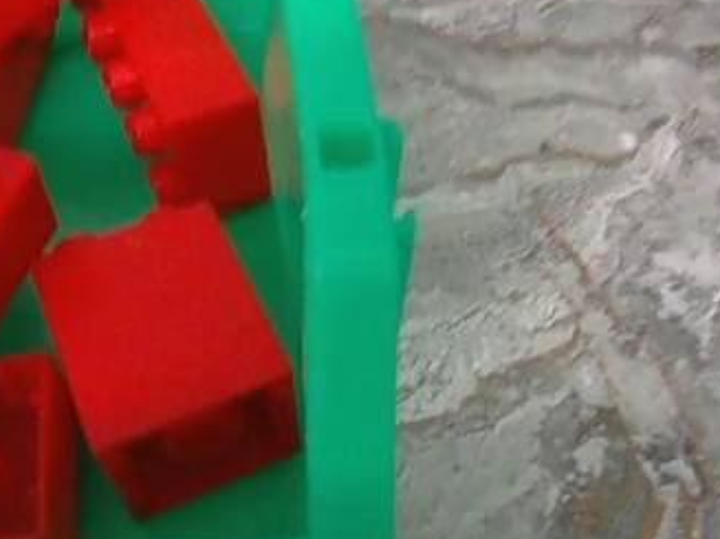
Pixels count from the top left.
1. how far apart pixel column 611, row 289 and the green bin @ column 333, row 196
roughly 0.105 m
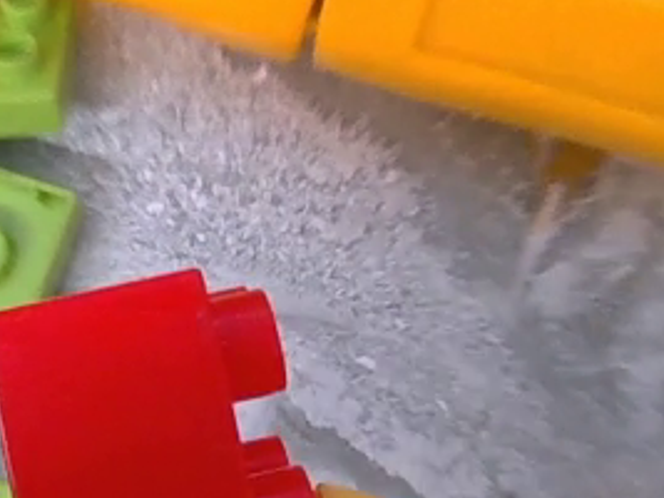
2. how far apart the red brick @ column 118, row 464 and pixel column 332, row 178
roughly 0.112 m
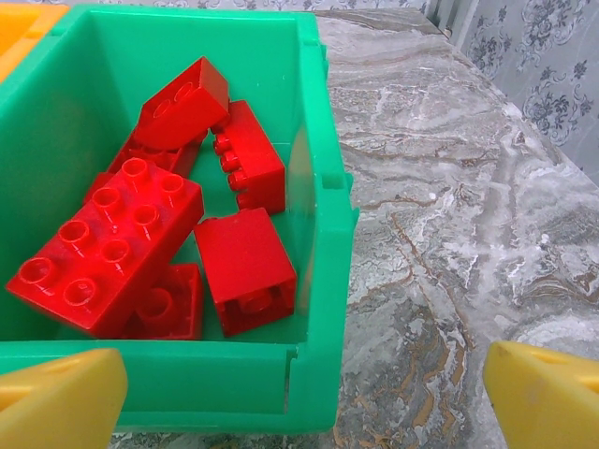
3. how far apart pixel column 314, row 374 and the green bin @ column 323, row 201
roughly 0.050 m
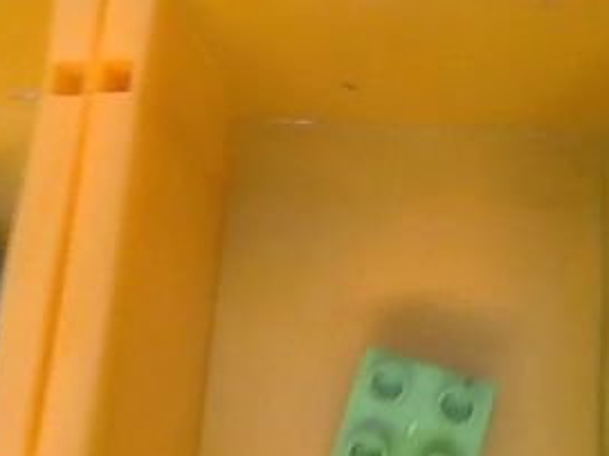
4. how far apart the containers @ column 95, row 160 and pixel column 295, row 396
roughly 0.088 m
